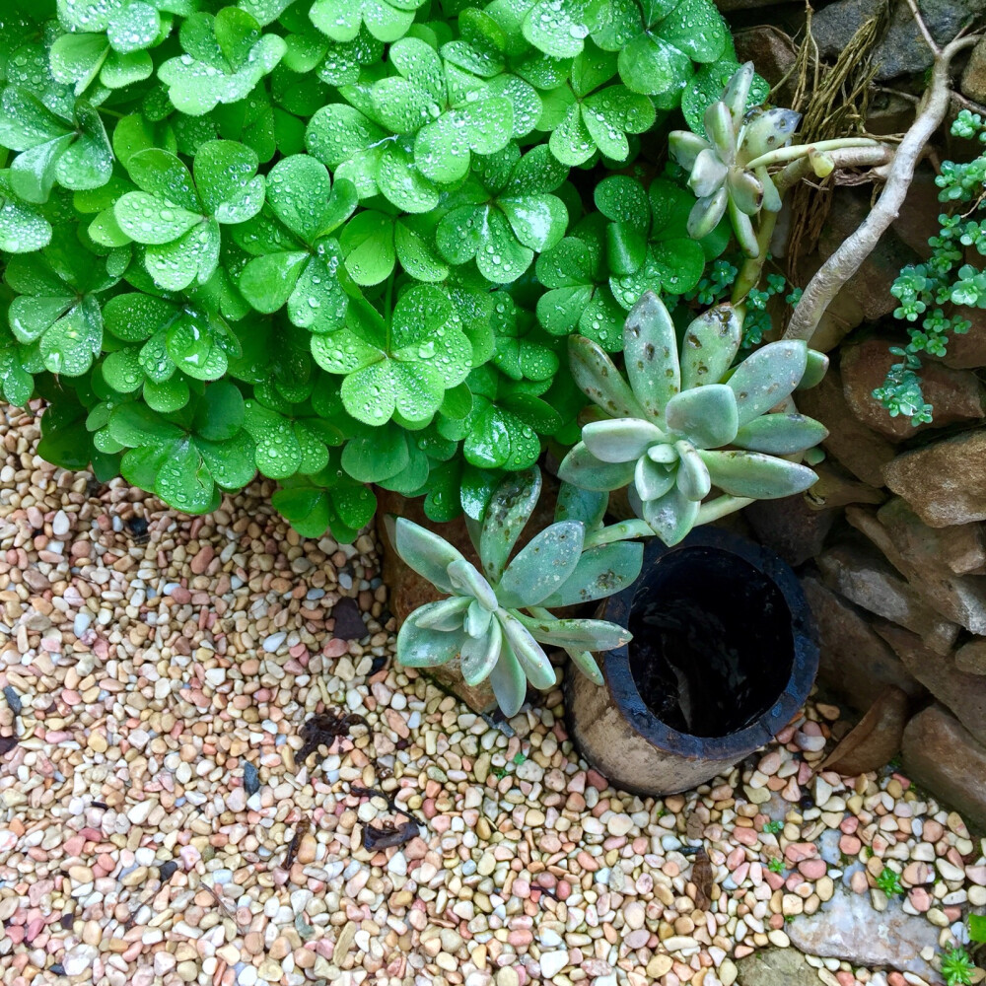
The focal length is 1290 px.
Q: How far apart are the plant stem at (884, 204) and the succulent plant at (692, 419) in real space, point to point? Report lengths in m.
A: 0.119 meters
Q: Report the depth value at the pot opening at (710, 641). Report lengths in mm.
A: 715 millimeters
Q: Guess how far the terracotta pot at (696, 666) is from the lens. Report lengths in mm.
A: 724 millimeters
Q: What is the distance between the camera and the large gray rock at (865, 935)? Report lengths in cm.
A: 66.9 centimeters
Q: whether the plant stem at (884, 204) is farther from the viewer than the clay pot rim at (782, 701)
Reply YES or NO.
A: NO
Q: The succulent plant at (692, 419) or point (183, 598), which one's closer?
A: The succulent plant at (692, 419)
